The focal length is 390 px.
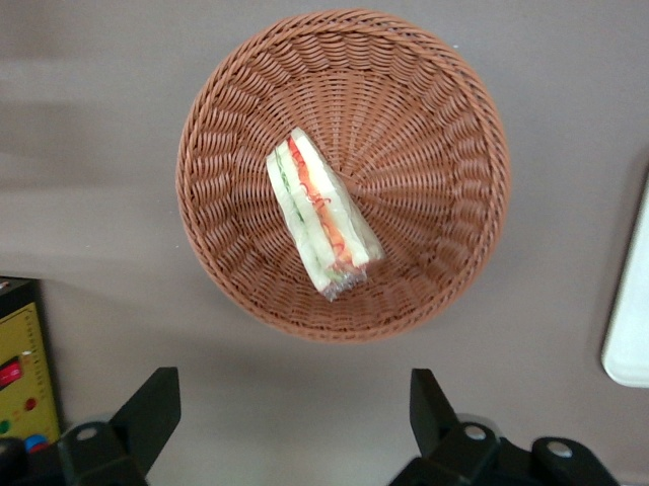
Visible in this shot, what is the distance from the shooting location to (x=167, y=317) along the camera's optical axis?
45.9cm

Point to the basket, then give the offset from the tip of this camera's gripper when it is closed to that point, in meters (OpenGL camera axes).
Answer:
[446, 131], offset (0.121, 0.160, -0.195)

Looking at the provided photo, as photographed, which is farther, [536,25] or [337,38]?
[536,25]

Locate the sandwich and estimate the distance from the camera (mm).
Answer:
(319,224), 307 mm

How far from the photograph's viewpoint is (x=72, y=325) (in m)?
0.472

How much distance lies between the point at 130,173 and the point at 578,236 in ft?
1.527

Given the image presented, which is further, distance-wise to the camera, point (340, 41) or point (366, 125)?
point (366, 125)

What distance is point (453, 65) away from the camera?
306 mm

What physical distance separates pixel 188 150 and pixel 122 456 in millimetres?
294

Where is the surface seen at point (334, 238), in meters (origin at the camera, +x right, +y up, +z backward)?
(0.005, 0.007, -0.298)

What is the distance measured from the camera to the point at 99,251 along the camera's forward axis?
44.0cm

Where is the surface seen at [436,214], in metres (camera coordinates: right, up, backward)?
(0.107, 0.033, -0.384)

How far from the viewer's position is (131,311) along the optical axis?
1.510 ft

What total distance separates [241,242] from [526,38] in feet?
1.072

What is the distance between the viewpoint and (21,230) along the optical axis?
439 mm

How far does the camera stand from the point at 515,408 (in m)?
0.460

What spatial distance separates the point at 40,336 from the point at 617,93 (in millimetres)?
659

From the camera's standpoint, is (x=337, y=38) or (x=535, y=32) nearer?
(x=337, y=38)

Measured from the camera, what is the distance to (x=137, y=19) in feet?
1.200
